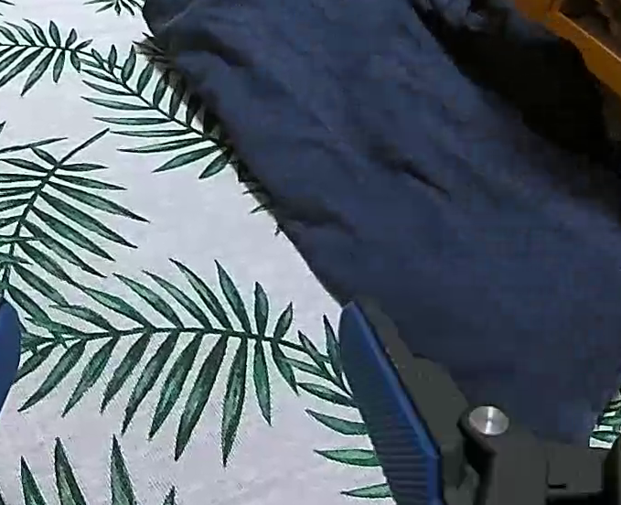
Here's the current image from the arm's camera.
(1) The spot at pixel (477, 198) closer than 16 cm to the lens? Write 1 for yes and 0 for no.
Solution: 0
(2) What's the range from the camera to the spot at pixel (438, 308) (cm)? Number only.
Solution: 22.1
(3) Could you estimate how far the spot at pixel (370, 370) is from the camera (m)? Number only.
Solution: 0.106
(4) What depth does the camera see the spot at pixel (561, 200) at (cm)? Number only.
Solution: 28.8
